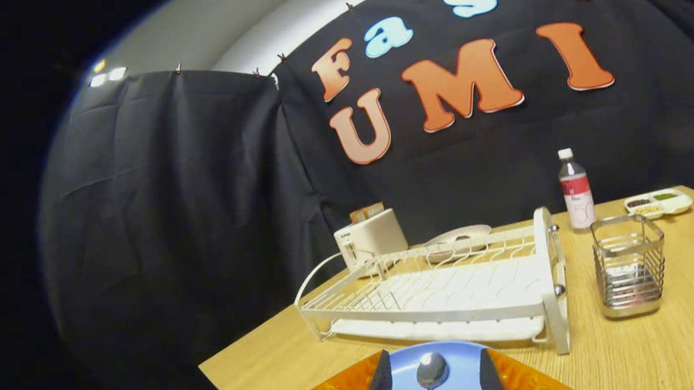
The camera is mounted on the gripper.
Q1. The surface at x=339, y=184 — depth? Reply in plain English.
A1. Looking through the camera, the surface at x=339, y=184 is about 118.1 centimeters away.

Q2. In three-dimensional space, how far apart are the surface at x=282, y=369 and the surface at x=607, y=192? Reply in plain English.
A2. The estimated distance from the surface at x=607, y=192 to the surface at x=282, y=369 is 90.7 centimeters.

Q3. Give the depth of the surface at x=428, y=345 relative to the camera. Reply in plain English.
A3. In camera coordinates, the surface at x=428, y=345 has a depth of 22.3 centimeters.

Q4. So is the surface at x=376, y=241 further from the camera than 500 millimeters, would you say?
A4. Yes.

